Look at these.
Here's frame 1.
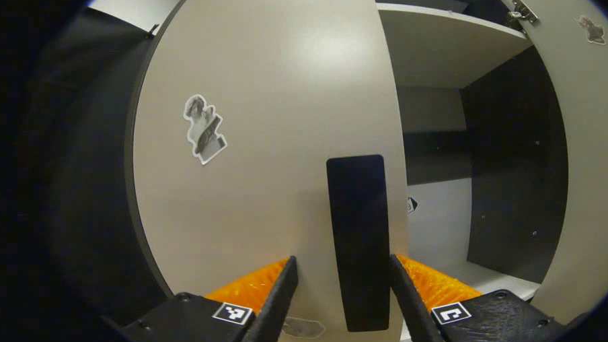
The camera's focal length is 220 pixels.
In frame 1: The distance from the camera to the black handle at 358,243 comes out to 0.130 meters.
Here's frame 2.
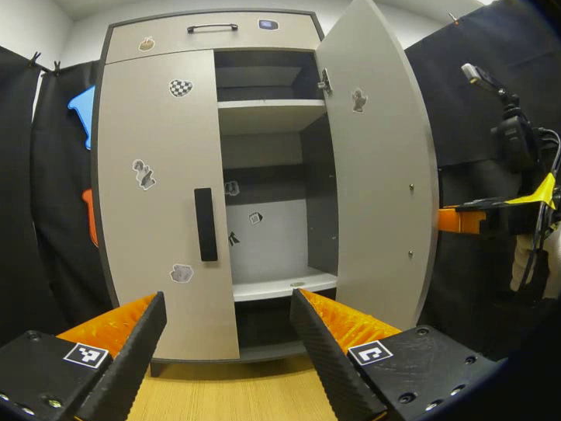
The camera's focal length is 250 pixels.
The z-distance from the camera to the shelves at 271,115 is 0.530 meters.
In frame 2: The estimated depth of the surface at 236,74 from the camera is 0.567 meters.
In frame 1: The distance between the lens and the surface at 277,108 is 0.157 meters.
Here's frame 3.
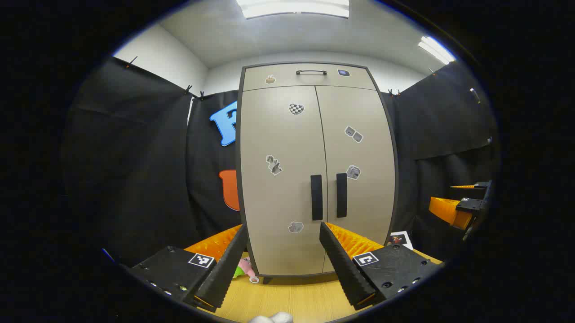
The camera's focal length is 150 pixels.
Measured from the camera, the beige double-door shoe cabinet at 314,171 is 0.415 meters away.
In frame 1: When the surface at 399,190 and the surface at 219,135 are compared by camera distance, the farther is the surface at 219,135.
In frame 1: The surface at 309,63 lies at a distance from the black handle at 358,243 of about 0.156 meters.
